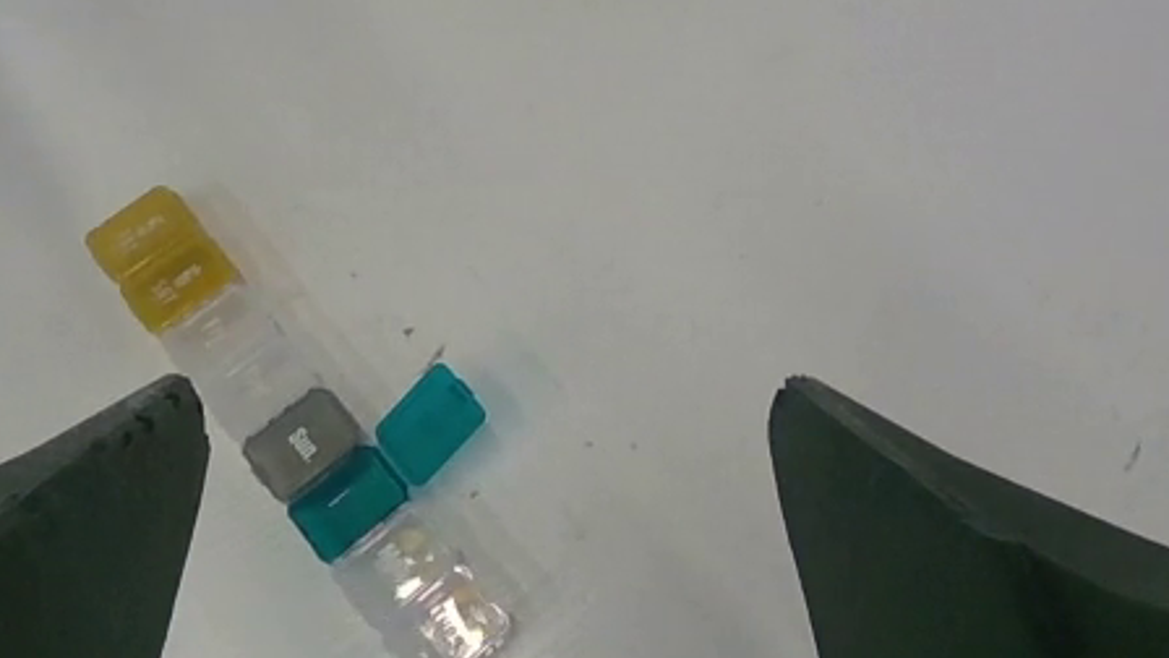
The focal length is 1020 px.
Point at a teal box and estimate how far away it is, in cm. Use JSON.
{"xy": [366, 492], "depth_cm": 36.2}
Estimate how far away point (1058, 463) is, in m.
0.373
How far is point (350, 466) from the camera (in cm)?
36.7
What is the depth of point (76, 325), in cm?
42.4
